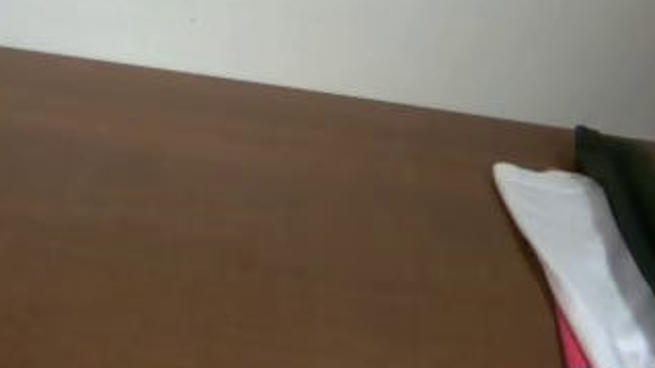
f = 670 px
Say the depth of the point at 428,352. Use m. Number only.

0.359

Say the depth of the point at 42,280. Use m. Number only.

0.344

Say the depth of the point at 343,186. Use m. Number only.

0.487

